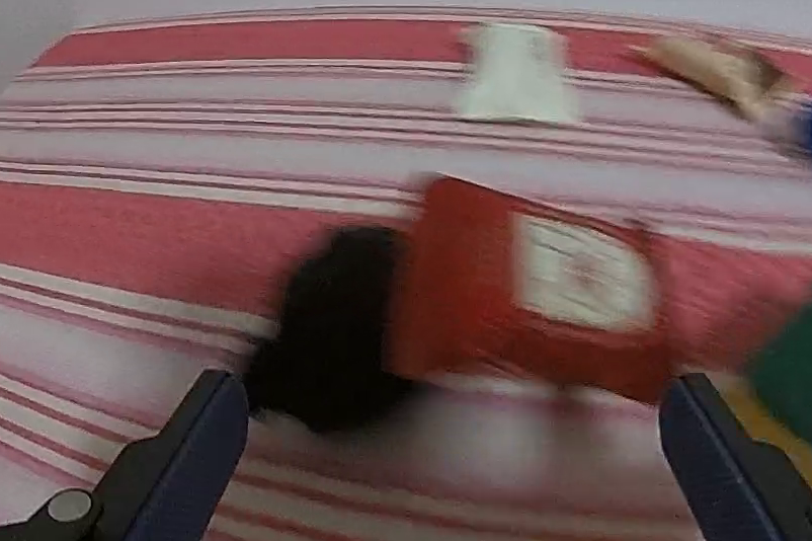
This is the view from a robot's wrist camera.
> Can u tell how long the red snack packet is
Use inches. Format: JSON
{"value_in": 3}
